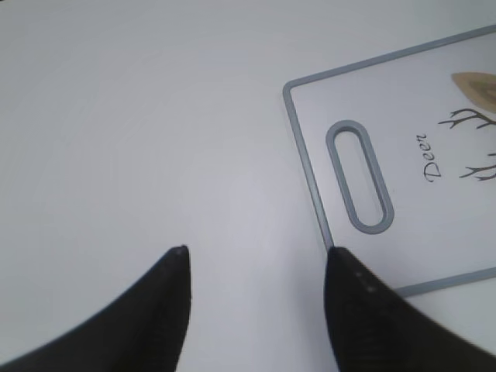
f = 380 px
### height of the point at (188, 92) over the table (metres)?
Its height is 0.000 m.

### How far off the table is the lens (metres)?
It's 0.366 m up.

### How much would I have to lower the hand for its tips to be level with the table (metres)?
The drop is 0.243 m.

